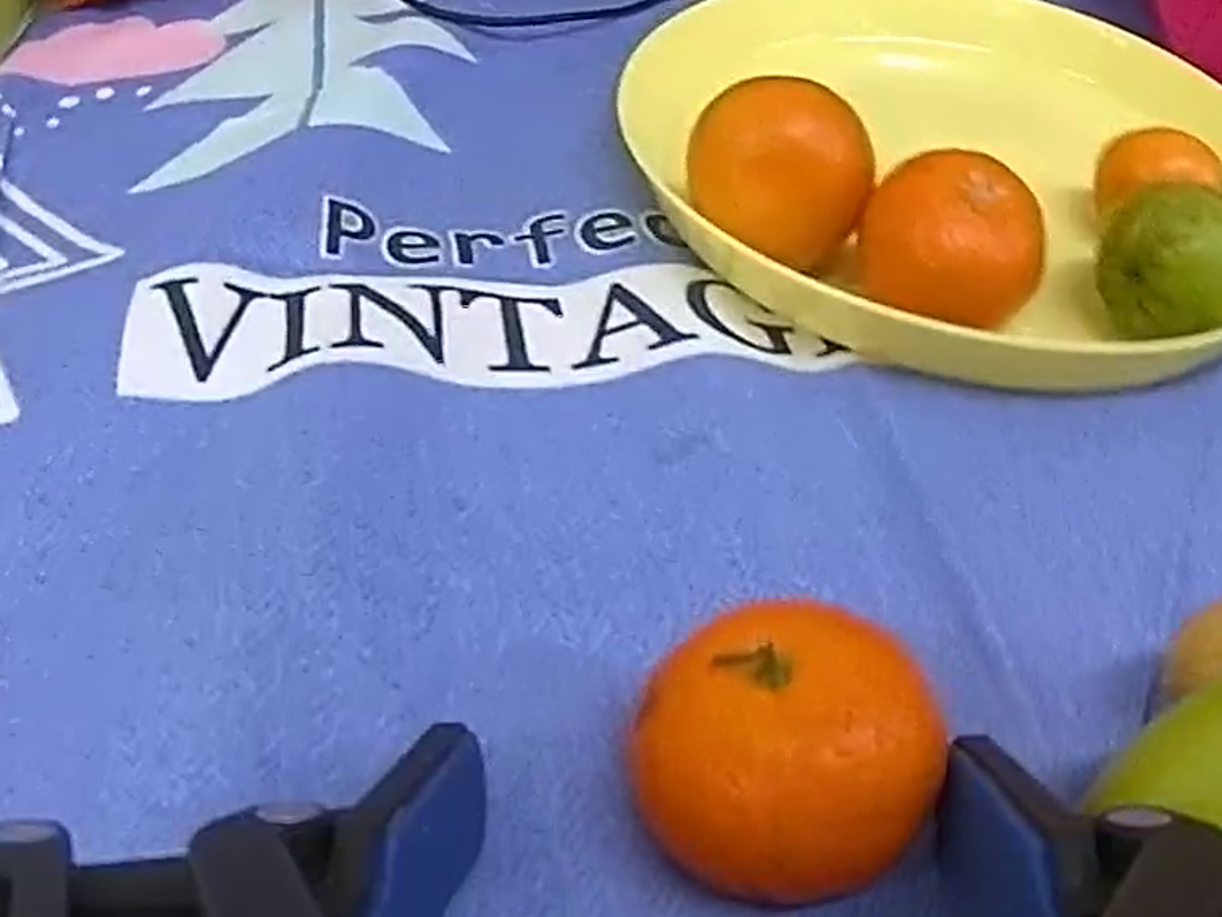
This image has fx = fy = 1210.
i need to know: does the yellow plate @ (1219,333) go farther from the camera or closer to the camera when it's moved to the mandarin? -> closer
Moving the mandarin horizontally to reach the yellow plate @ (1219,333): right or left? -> right
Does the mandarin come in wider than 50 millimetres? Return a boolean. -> false
